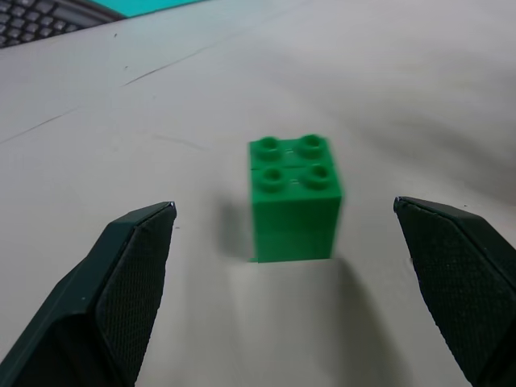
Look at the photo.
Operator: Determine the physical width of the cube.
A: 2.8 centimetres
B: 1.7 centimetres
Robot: A
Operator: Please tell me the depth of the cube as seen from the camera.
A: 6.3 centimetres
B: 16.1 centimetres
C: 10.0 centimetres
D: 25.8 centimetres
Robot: C
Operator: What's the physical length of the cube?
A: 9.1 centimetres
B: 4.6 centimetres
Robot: B
